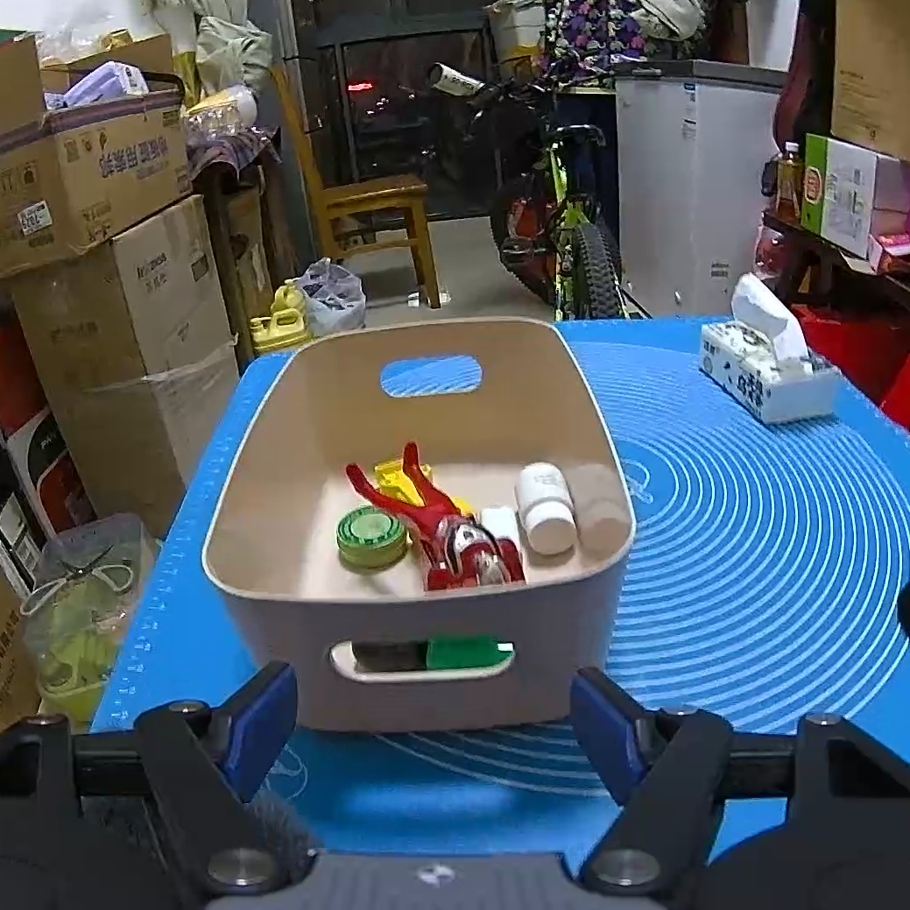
To approach the beige bin @ (297, 607), should a gripper at the image's centre head left or right in the picture?
Answer:
left
Stitching this image onto the left end of a panorama, would the beige bin @ (297, 607) sit nearer the stitch line than the far edge?
Answer:
no
